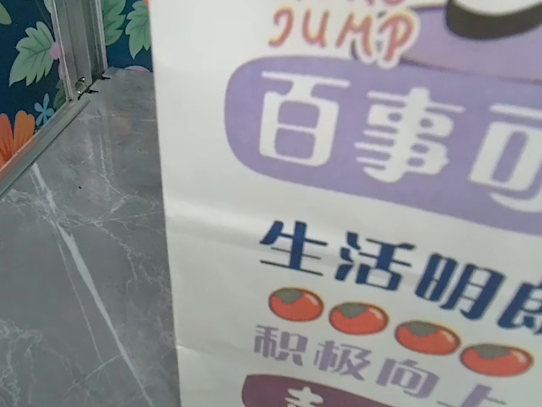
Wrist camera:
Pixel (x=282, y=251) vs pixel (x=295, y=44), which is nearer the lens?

Pixel (x=295, y=44)

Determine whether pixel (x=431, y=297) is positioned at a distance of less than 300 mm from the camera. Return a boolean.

True

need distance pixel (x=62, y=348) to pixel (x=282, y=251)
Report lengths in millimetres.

About 150 mm

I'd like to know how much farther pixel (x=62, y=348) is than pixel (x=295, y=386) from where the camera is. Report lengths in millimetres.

About 58 mm

